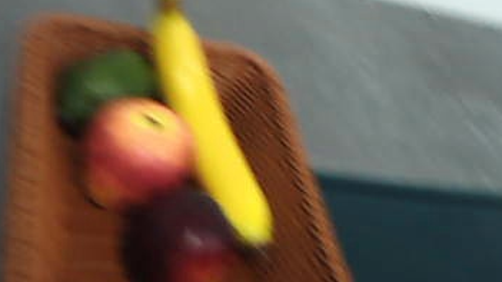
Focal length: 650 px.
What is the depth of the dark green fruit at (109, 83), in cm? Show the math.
True span ≈ 7.5 cm
Edge pixels: (57, 109), (151, 63)
Span in the image = √((151 - 57)² + (109 - 63)²) = 105 px
Distance from the camera = focal length · true span / span in the image = 650 · 7.5 / 105 = 46.4 cm
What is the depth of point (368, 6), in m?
0.82
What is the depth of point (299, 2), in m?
0.76
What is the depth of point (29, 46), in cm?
43.3
